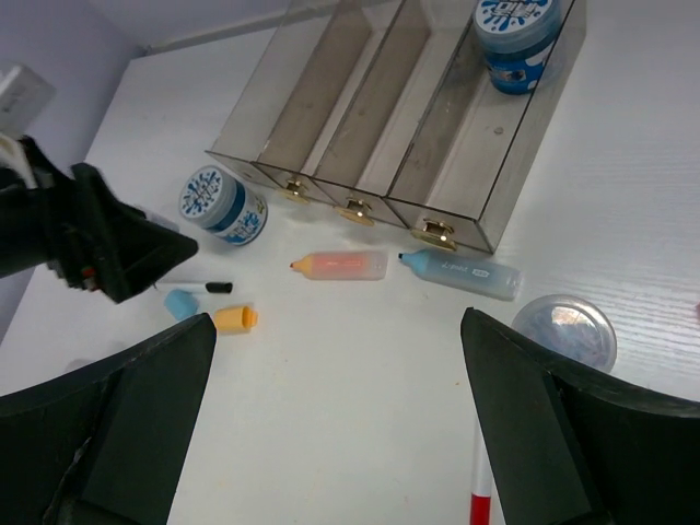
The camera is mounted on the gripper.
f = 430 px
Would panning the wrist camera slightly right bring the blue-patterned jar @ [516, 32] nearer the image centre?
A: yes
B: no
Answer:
A
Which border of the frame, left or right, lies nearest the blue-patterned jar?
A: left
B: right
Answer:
B
